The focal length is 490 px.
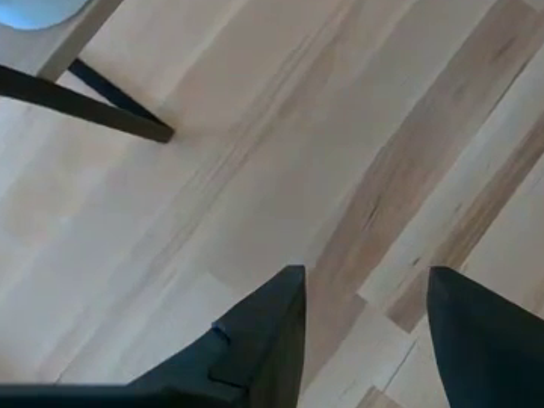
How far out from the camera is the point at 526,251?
1.011 feet

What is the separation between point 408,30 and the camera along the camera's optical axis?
329 millimetres

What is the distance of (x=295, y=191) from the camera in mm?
327

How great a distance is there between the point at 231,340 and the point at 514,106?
313mm

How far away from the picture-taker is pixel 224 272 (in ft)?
1.07

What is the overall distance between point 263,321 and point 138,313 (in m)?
0.27

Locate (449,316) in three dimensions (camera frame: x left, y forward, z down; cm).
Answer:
(-3.3, 8.7, 2.1)

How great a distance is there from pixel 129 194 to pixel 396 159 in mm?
179

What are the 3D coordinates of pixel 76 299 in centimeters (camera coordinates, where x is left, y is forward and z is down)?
(12.5, 33.4, 6.2)

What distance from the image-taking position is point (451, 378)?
8.8 centimetres

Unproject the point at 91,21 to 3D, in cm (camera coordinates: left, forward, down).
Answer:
(6.9, 19.8, -7.0)

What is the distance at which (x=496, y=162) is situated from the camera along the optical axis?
1.035ft

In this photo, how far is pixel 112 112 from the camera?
25.9 centimetres

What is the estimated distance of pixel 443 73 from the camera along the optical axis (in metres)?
0.32

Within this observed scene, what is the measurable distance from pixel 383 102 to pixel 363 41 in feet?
0.15

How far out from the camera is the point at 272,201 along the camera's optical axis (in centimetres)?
32.7

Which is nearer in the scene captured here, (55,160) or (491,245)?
(491,245)

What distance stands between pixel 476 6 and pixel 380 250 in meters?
0.18

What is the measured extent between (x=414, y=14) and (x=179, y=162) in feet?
0.63
